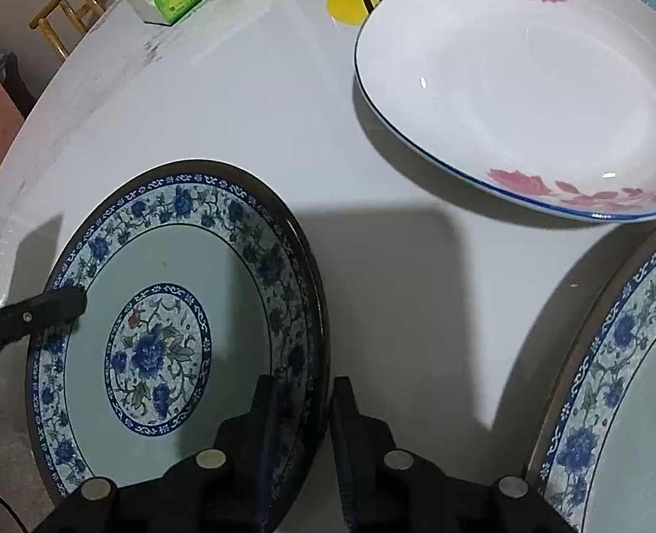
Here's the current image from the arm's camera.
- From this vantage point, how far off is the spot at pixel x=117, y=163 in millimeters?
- 242 mm
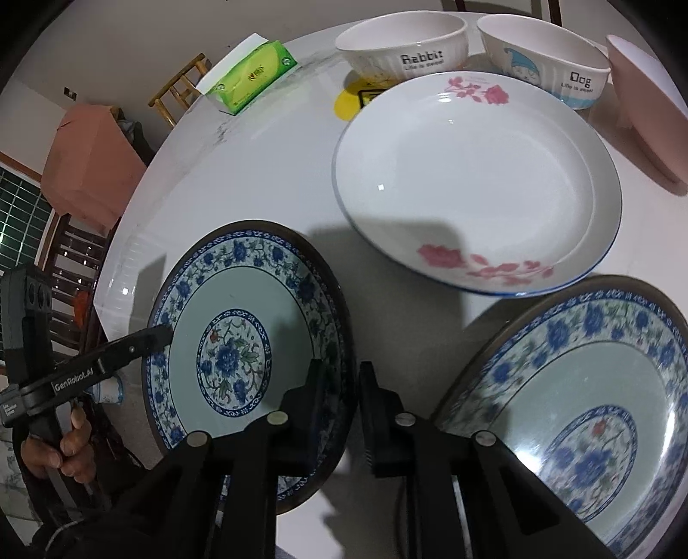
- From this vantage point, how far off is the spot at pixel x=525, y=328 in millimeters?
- 88 mm
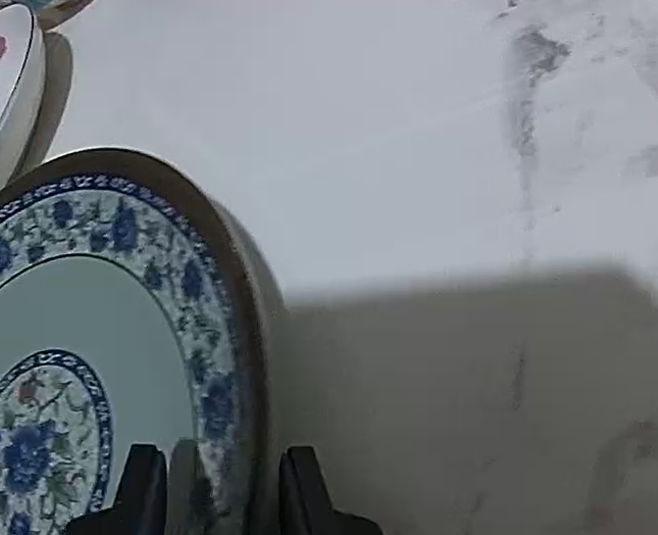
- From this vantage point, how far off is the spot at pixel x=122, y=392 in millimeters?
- 154 mm
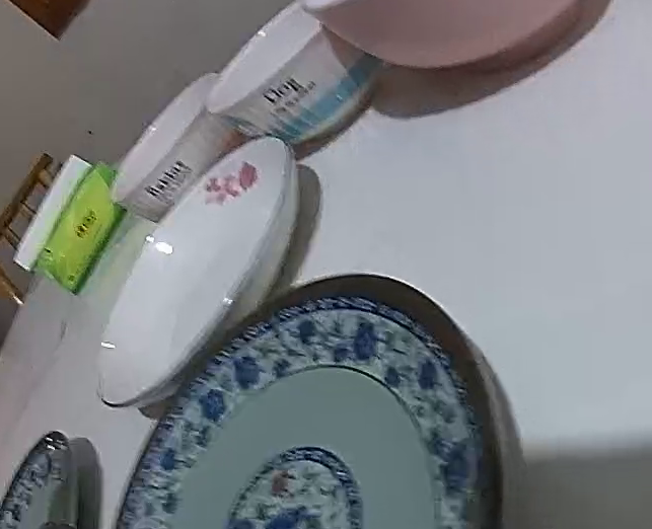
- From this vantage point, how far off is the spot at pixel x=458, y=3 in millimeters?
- 227 mm
